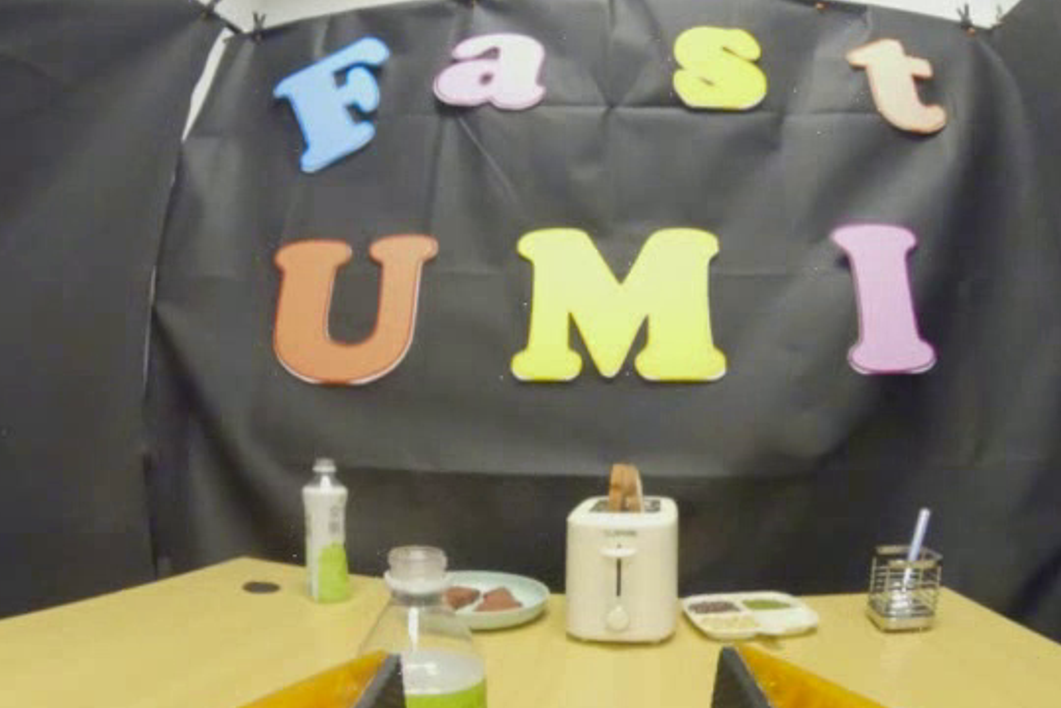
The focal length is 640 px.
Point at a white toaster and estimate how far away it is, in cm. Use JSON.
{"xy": [617, 581], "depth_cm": 66.0}
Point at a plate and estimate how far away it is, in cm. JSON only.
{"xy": [521, 585], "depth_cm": 85.0}
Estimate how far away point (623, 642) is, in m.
0.654
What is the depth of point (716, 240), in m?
1.013
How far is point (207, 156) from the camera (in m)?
1.110
